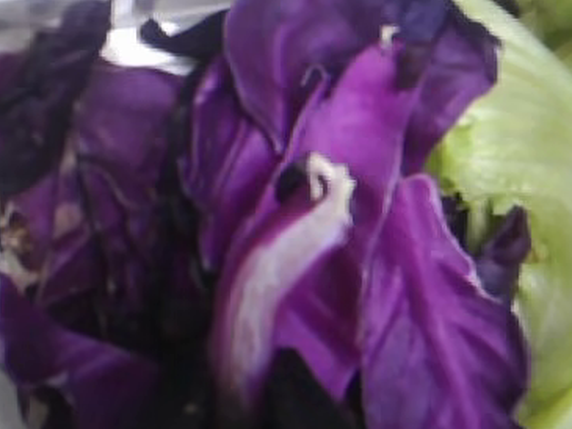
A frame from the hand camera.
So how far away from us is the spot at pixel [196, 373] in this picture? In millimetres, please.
approximately 104 millimetres

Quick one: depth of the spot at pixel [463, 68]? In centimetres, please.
approximately 13.4 centimetres

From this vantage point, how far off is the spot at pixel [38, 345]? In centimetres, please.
approximately 12.3 centimetres

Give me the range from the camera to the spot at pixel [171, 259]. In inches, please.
approximately 5.1 inches

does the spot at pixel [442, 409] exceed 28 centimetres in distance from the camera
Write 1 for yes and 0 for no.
0

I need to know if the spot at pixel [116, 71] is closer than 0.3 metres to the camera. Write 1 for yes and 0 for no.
1

